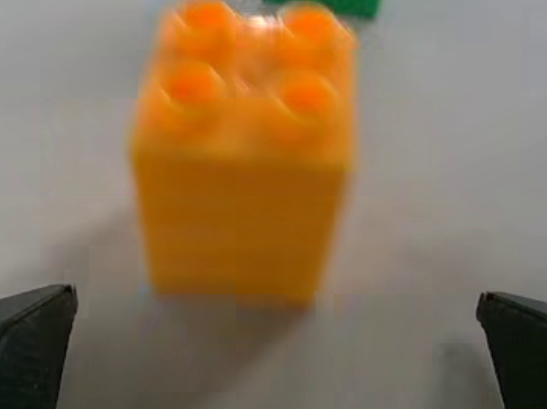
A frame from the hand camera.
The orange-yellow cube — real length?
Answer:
0.046 m
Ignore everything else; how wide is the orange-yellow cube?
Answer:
0.030 m
